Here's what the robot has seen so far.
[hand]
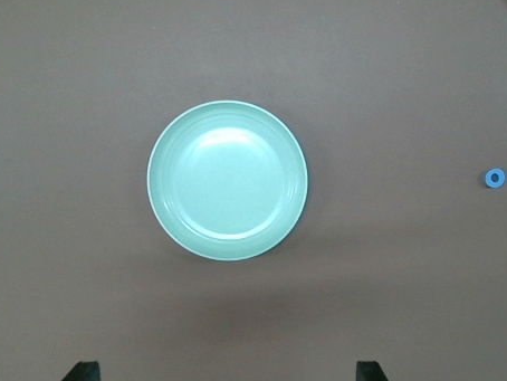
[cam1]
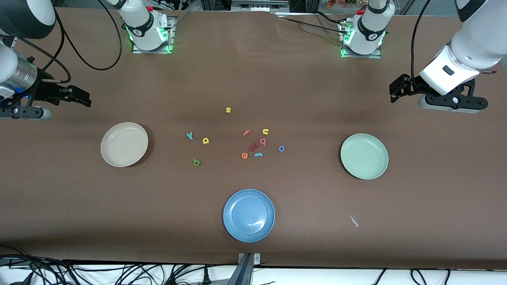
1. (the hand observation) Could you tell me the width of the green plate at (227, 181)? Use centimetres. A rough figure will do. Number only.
20
